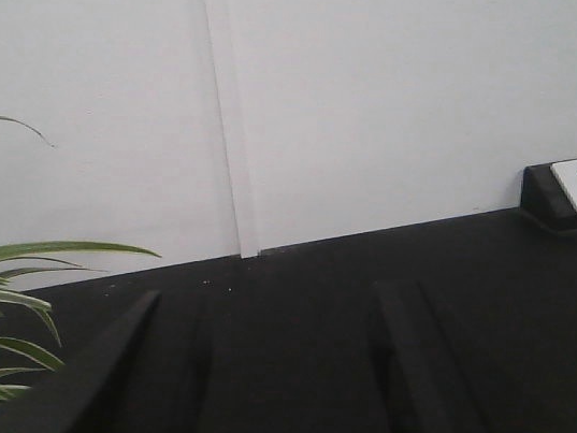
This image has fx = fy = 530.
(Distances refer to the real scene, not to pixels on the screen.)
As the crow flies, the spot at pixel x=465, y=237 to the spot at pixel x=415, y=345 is 71 centimetres.
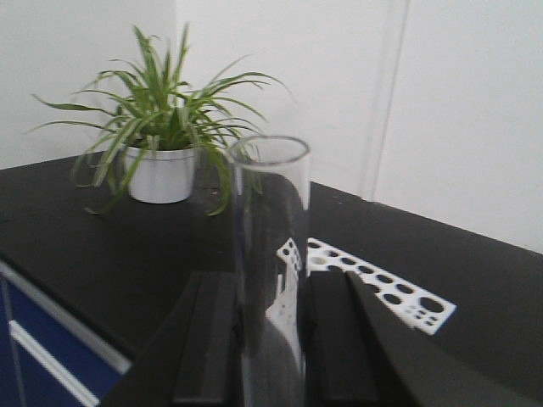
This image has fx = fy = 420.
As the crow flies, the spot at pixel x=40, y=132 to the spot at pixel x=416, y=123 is 95 centimetres.
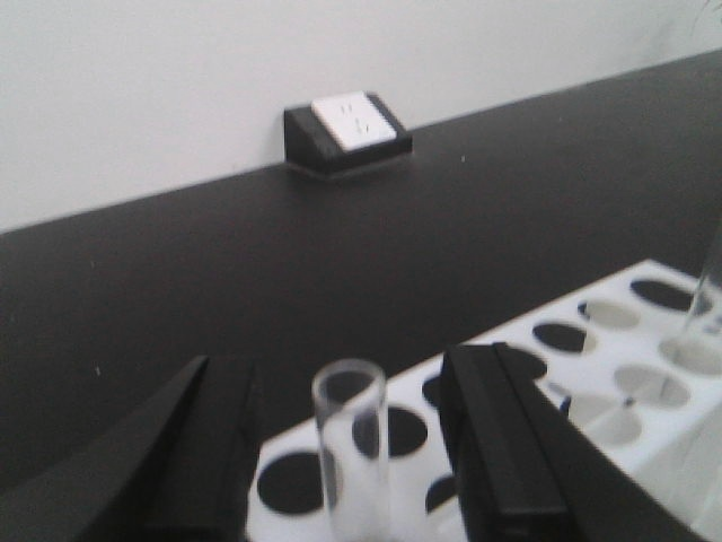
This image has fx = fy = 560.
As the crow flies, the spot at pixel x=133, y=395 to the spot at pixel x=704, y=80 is 121 centimetres.
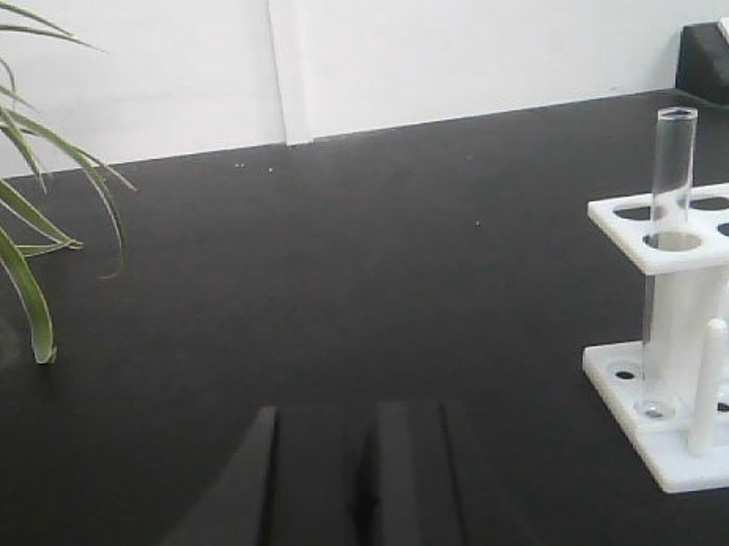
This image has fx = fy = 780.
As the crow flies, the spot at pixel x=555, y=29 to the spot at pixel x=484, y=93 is 10 centimetres.
